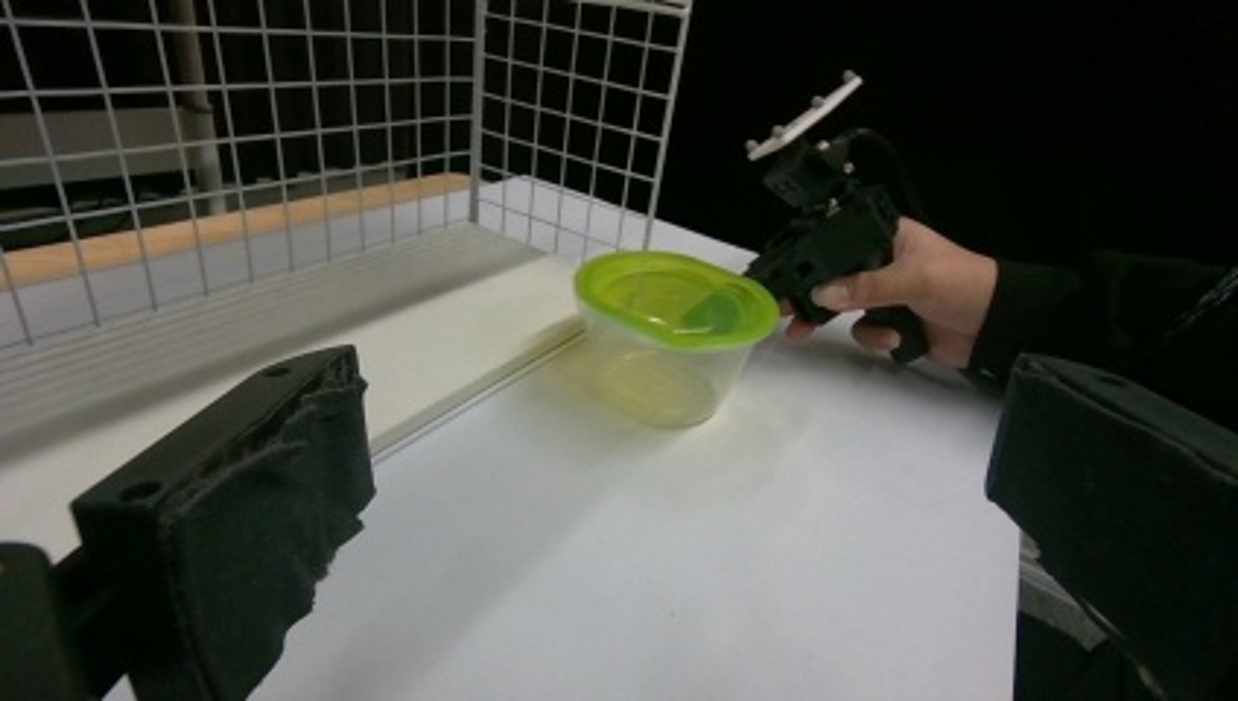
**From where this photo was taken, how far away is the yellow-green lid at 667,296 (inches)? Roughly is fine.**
15 inches

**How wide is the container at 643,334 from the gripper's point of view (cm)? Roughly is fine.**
8 centimetres

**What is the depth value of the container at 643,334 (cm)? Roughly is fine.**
29 centimetres

